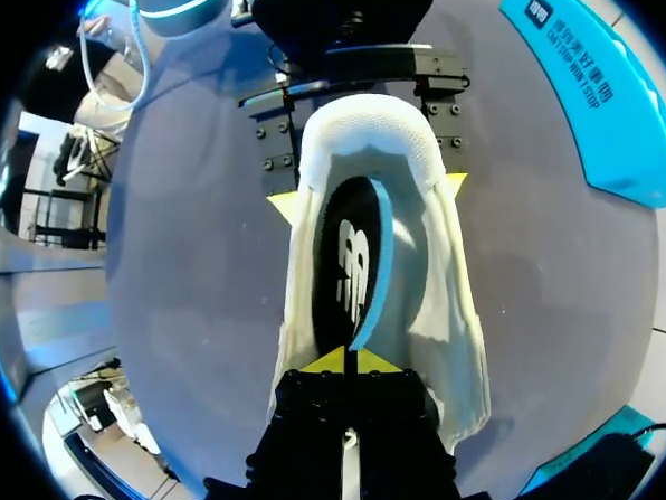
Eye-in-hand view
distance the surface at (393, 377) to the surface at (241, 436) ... 231 mm
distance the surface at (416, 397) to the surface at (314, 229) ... 77 mm
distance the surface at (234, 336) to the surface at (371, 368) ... 149 mm
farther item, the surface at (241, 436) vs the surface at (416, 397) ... the surface at (241, 436)
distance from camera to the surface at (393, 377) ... 80 mm
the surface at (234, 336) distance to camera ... 190 mm
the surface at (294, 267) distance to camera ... 97 mm
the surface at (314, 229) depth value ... 98 mm
